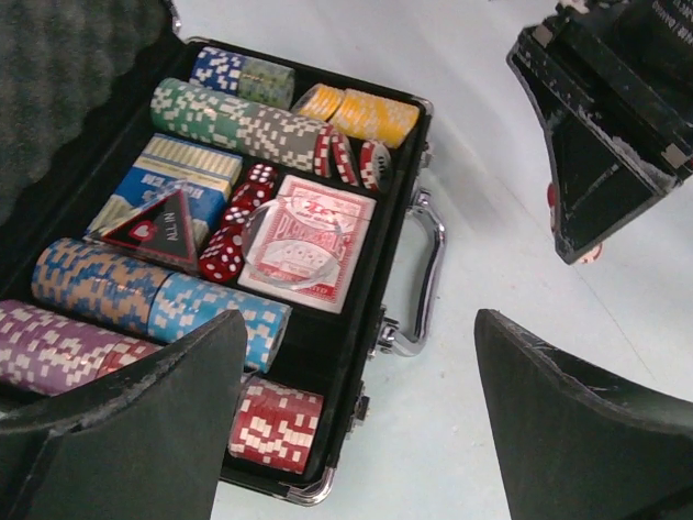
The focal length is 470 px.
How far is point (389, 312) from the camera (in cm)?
31.3
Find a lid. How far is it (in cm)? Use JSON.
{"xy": [8, 66], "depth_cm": 25.4}
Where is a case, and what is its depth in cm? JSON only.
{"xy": [11, 176], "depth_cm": 26.6}
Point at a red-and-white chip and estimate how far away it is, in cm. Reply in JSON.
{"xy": [373, 154], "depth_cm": 32.9}
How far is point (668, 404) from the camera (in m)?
0.076
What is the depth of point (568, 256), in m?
0.269
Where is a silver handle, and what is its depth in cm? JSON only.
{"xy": [395, 343], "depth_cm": 27.5}
